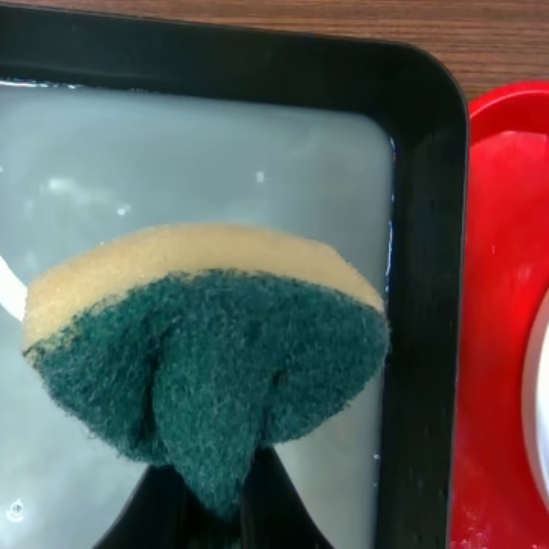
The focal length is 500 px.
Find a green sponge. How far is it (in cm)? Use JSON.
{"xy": [215, 357], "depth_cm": 7.2}
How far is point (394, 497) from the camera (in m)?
0.17
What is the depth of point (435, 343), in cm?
16.0
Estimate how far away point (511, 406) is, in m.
0.19
